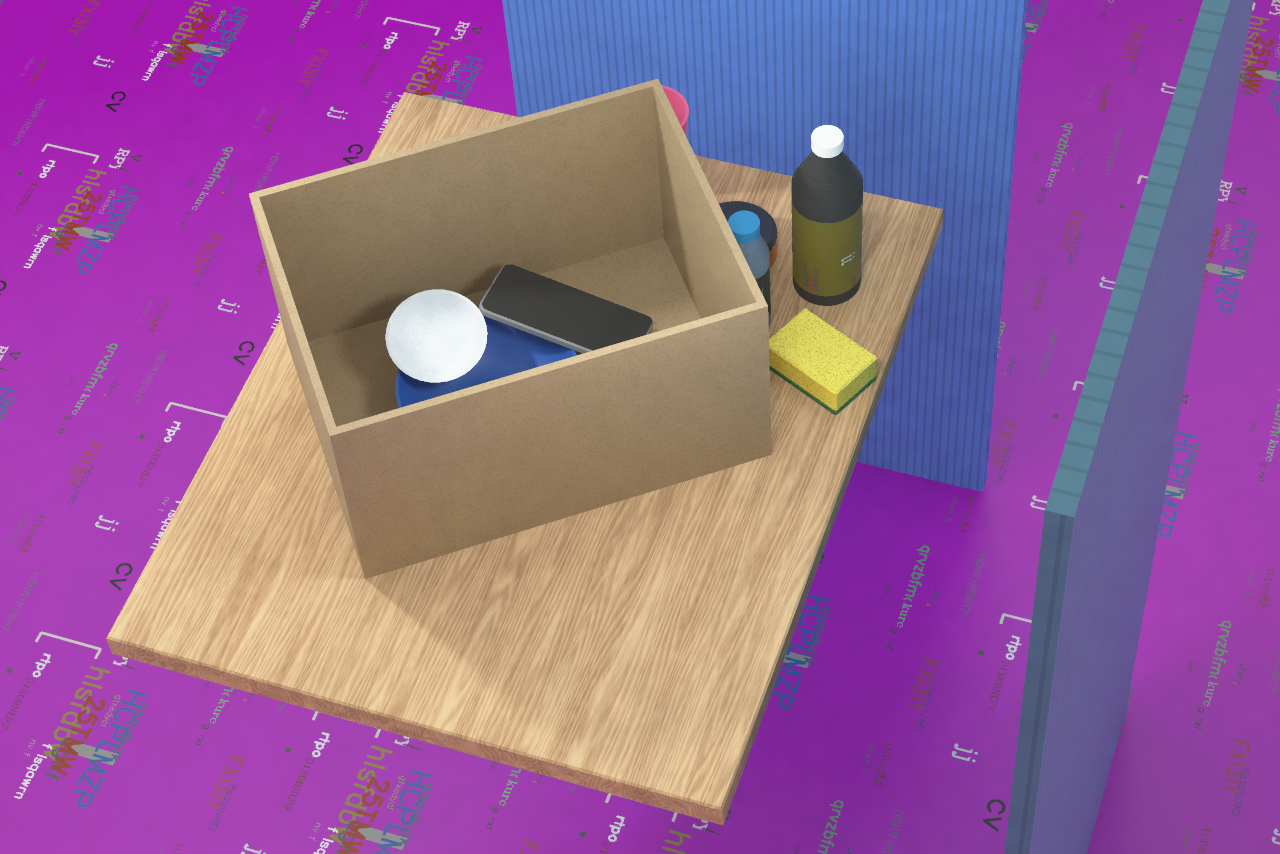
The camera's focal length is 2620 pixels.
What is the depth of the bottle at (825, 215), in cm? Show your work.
Actual size ≈ 6.7 cm
Edges: (792, 215), (862, 215)
Size in the image = 862 - 792 = 70 px
Depth = focal length × actual size / size in the image = 2620 × 6.7 / 70 = 250.8 cm
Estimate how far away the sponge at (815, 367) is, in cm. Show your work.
Actual size ≈ 6.9 cm
Edges: (800, 390), (840, 332)
Size in the image = √((840 - 800)² + (390 - 332)²) = 70 px
Depth = focal length × actual size / size in the image = 2620 × 6.9 / 70 = 258.3 cm
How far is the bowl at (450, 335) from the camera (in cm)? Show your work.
Actual size ≈ 9.6 cm
Edges: (386, 335), (486, 335)
Size in the image = 486 - 386 = 100 px
Depth = focal length × actual size / size in the image = 2620 × 9.6 / 100 = 251.5 cm
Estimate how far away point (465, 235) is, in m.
2.552
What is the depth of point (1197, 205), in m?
2.241
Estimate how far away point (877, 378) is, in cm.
253.2
